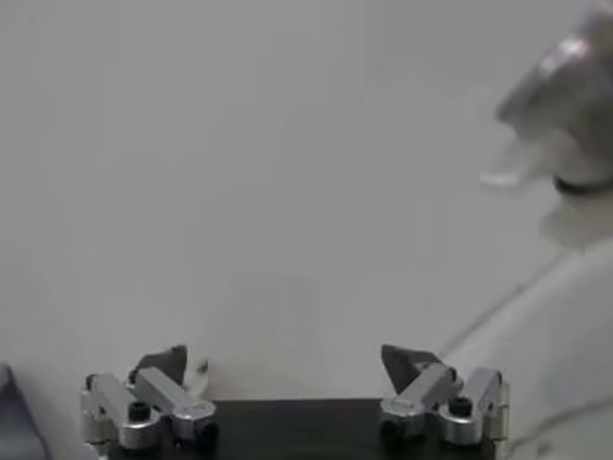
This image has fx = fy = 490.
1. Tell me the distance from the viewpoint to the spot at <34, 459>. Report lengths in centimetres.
76.3
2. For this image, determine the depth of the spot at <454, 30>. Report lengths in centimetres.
64.5
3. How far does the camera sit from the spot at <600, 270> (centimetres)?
56.2
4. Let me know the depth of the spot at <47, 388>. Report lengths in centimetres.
78.4
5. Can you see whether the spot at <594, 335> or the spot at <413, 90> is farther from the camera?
spot at <413, 90>
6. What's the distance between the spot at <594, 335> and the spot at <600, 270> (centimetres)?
11.7
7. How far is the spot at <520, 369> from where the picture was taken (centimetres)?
51.7
